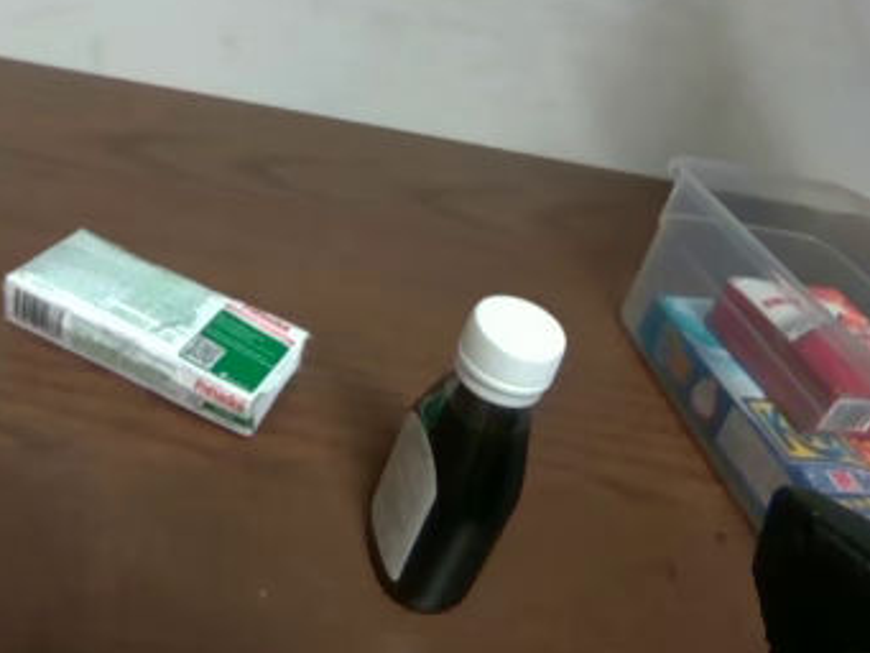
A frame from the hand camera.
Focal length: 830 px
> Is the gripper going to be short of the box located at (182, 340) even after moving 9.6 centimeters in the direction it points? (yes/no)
Yes.
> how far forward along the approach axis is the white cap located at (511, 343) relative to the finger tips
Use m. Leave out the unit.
0.13
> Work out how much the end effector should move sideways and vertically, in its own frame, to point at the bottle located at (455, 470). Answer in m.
right: 0.04; down: 0.11
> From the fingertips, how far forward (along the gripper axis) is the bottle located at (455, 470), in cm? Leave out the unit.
13
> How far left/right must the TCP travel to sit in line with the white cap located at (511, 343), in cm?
right: 5
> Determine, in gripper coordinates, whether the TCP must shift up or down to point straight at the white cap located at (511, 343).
down
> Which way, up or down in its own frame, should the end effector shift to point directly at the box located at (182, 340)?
down
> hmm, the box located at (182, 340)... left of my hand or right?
left
